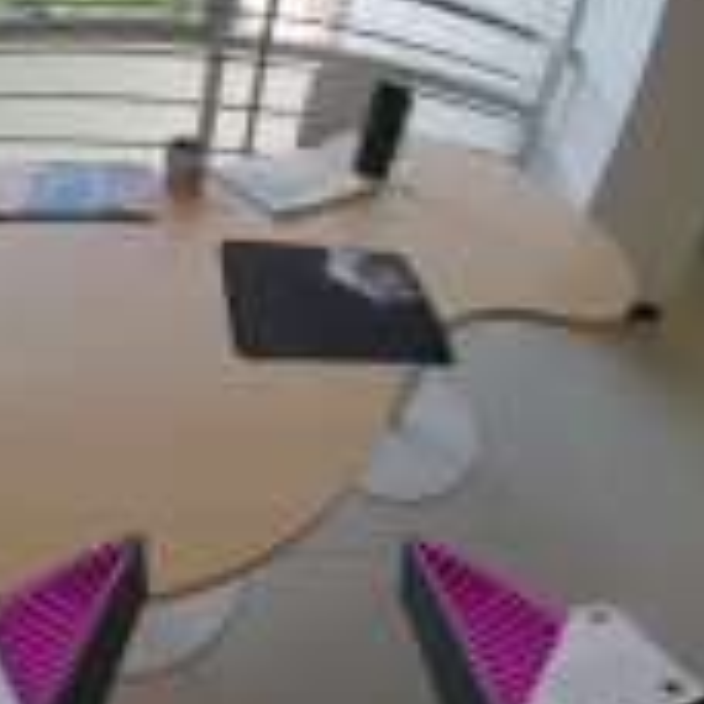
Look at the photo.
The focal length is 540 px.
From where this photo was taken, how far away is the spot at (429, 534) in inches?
54.1 inches

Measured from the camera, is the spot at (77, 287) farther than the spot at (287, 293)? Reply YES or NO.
NO

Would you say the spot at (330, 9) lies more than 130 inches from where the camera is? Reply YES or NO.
NO

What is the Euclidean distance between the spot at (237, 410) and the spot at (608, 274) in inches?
36.1 inches

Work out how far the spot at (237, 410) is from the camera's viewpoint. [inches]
21.5 inches

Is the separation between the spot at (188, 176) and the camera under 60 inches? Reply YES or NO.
YES

